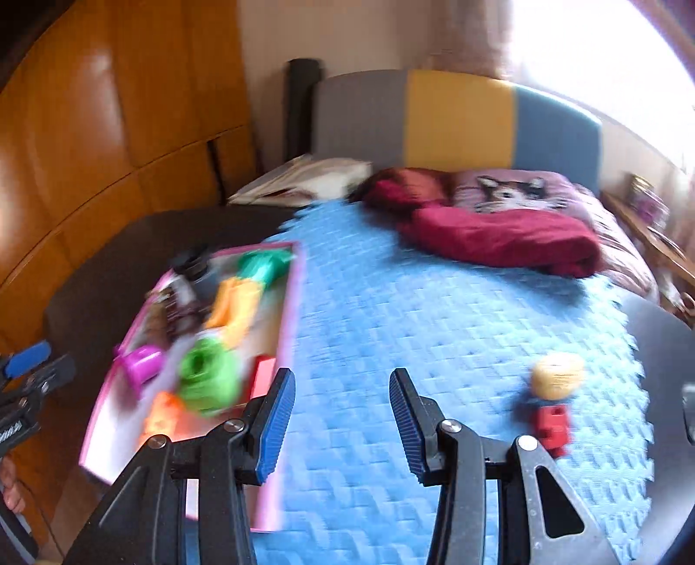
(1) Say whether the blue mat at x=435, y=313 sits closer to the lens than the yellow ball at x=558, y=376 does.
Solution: No
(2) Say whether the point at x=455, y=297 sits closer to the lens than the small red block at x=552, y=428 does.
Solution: No
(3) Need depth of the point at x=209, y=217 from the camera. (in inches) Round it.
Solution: Approx. 21 in
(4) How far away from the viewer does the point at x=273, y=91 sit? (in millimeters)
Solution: Approx. 1035 mm
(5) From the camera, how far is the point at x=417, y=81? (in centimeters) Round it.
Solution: Approx. 66 cm
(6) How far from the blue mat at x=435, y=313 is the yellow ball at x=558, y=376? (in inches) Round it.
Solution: Approx. 5 in
